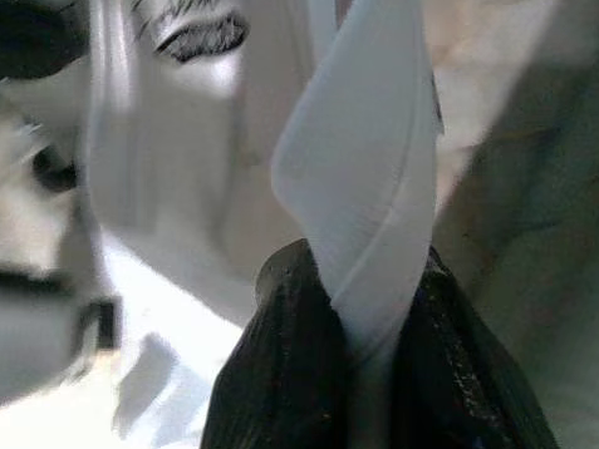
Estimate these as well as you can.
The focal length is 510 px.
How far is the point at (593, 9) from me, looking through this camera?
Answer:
~0.840 m
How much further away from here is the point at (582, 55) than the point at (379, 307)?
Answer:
~0.764 m
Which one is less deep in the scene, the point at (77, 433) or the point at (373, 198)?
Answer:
the point at (373, 198)
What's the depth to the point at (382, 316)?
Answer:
~0.064 m
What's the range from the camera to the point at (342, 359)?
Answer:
~0.062 m
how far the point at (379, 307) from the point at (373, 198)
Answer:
~0.014 m
